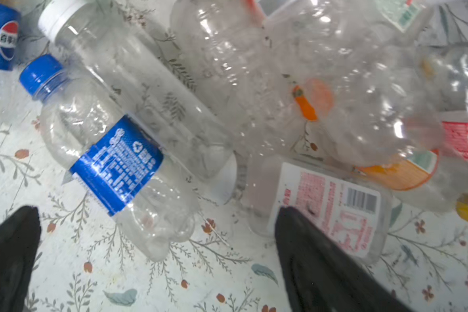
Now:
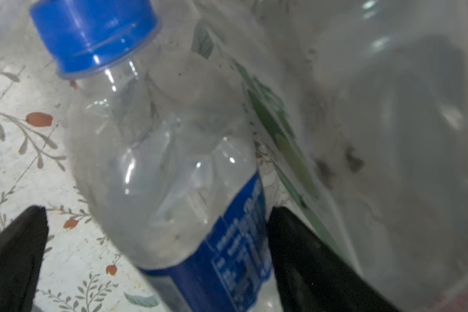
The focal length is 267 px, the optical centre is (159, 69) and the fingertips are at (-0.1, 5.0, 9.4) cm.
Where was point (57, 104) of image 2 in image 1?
[30, 142]
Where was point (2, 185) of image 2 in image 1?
[5, 205]
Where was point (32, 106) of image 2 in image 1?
[17, 146]
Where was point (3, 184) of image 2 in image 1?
[6, 204]
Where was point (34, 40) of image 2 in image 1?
[15, 107]
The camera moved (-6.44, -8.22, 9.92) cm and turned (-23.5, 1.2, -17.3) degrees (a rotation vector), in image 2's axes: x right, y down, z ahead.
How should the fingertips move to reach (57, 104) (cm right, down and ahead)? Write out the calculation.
In image 1: (30, 142)
Lens distortion: small
With the camera's turn undone = (30, 142) rotated by (23.5, -1.2, 17.3) degrees = (23, -11)
Disparity in y = -11 − 104 = -115 px
Pixels from centre = -11 − 69 = -80 px
Depth = (focal length × move down − pixels from centre × move ahead) / disparity = (267 × (-8.22) − (-80) × 9.92) / (-115) = (-2194.74 − (-793.6)) / (-115) = -1401.14 / (-115) = 12.2 cm
Right of the camera = (x − centre x) × depth / focal length = (57 − 159) × 12.2 / 267 = -4.7 cm
Down from the camera = (y − centre y) × depth / focal length = (104 − 69) × 12.2 / 267 = 1.6 cm
Offset = (right, down, depth) − fingertips = (-4.7, 1.6, 12.2) − (-0.1, 5.0, 9.4) = (-4.6, -3.4, 2.8) cm
Between the fingers? no
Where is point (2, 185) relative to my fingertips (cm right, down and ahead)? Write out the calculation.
In image 1: (5, 205)
Lens distortion: small
With the camera's turn undone = (5, 205) rotated by (23.5, -1.2, 17.3) degrees = (-6, 40)
Disparity in y = 40 − 185 = -145 px
Pixels from centre = 40 − 69 = -29 px
Depth = (focal length × move down − pixels from centre × move ahead) / disparity = (267 × (-8.22) − (-29) × 9.92) / (-145) = (-2194.74 − (-287.68)) / (-145) = -1907.06 / (-145) = 13.2 cm
Right of the camera ≈ -7.8 cm
Down from the camera ≈ 5.4 cm
Offset = (right, down, depth) − fingertips = (-7.8, 5.4, 13.2) − (-0.1, 5.0, 9.4) = (-7.7, 0.4, 3.8) cm
Between the fingers? no
